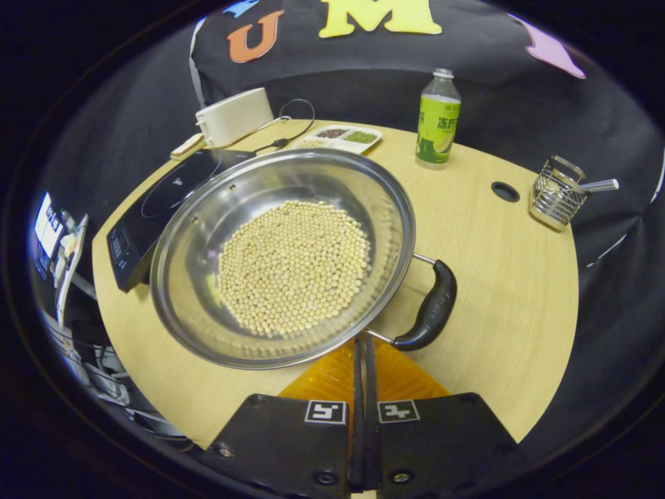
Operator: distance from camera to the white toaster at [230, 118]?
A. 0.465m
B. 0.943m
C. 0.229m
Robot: A.
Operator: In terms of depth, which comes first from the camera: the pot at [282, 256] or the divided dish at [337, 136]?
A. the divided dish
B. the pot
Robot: B.
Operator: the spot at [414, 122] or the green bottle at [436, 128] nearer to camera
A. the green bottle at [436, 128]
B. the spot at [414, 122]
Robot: A.
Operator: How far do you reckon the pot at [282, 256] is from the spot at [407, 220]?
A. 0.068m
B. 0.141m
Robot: B.
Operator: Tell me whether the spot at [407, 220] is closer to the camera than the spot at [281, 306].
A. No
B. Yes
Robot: B.
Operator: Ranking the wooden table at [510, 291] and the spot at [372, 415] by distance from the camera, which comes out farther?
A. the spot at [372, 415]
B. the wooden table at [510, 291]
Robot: B.
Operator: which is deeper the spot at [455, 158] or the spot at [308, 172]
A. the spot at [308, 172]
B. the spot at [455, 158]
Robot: B.
